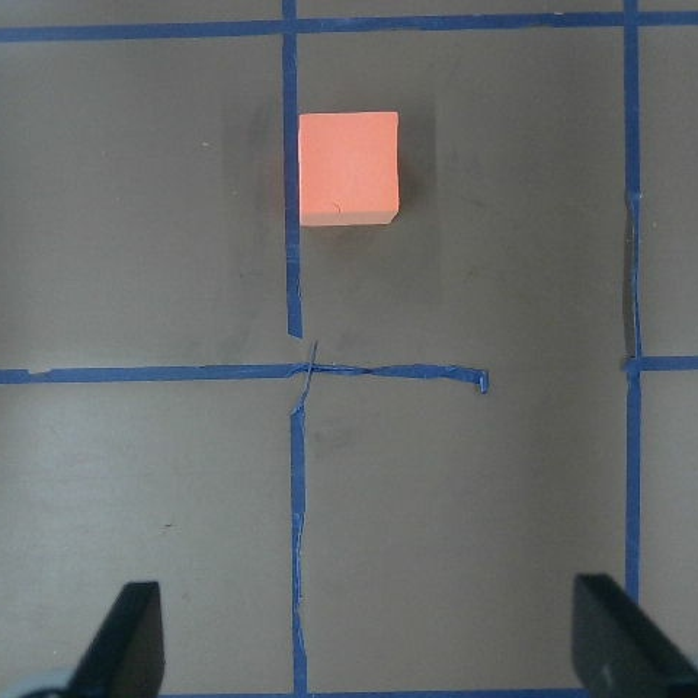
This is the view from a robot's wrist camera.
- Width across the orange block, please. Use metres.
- 0.060m
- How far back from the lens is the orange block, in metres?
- 0.415m
